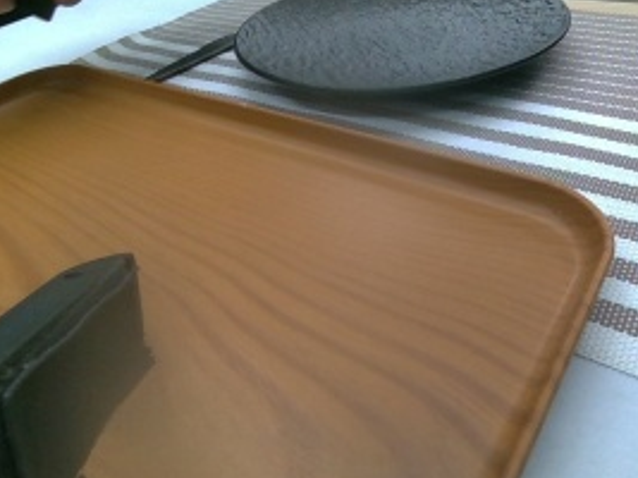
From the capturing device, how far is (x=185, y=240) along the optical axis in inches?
8.50

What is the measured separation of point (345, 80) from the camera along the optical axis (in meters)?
0.29

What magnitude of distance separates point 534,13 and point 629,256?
0.666 ft

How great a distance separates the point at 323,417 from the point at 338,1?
1.086 ft

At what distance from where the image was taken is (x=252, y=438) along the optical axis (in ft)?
0.48

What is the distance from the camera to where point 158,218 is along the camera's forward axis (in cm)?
23.0

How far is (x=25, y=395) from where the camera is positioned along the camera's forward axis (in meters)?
0.06

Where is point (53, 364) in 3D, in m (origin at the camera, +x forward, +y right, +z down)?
(0.067, -0.033, 0.016)

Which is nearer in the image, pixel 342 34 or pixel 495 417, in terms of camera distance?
pixel 495 417

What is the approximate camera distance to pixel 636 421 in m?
0.14

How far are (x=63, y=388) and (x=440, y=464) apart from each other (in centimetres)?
9.8

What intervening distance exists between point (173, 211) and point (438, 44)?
198 millimetres

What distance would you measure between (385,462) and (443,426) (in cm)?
1.8

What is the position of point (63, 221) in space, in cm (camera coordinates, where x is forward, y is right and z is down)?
(23.9, -11.5, -0.8)

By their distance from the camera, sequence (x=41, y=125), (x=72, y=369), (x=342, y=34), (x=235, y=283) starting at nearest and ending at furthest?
(x=72, y=369) < (x=235, y=283) < (x=41, y=125) < (x=342, y=34)

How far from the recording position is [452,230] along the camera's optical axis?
0.648 ft

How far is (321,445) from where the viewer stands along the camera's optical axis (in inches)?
5.54

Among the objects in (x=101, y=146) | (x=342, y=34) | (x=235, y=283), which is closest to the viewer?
(x=235, y=283)

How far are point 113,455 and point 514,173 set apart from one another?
170mm

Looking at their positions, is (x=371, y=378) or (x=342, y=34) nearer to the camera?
(x=371, y=378)

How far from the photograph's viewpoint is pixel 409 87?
259mm

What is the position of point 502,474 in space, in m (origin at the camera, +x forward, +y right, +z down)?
(0.126, 0.046, 0.058)

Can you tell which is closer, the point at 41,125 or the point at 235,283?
the point at 235,283
